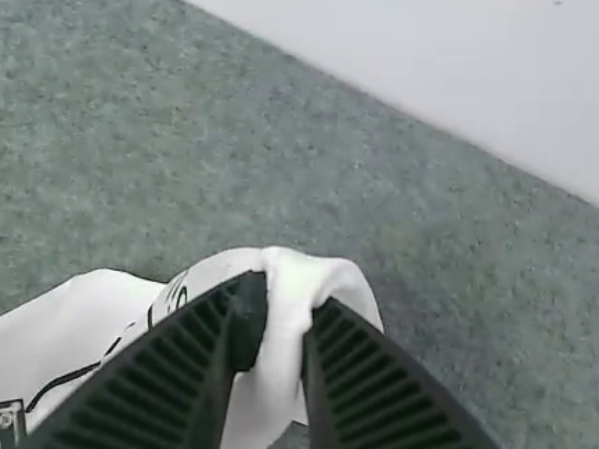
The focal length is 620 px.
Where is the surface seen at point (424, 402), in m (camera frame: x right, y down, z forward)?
(0.019, 0.027, 0.095)

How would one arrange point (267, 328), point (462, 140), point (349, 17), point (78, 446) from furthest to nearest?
point (462, 140)
point (349, 17)
point (267, 328)
point (78, 446)

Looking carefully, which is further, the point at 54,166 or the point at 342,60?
the point at 342,60

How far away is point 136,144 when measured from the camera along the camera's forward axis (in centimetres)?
37.3

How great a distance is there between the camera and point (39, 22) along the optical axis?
384 millimetres

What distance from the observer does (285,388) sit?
0.418 feet

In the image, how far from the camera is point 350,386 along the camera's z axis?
0.102 metres

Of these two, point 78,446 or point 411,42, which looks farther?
point 411,42

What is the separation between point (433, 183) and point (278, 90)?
12.2cm

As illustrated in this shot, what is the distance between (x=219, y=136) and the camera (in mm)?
389

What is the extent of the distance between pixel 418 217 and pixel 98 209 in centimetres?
19.8

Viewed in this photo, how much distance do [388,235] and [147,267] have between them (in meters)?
0.149

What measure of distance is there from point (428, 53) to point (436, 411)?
0.334 metres

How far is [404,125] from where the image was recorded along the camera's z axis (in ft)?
1.416

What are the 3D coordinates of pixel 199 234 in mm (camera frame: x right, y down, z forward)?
(-58, 5, 364)

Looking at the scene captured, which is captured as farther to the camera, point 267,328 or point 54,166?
point 54,166

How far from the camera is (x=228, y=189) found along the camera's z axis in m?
0.378

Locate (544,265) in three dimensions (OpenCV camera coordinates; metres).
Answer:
(0.166, 0.028, 0.421)

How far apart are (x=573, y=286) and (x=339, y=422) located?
0.373 meters

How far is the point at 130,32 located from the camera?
0.399m

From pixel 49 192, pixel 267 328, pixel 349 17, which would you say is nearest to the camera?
pixel 267 328

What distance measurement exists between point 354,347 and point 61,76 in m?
0.323

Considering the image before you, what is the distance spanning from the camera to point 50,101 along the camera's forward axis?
1.206ft
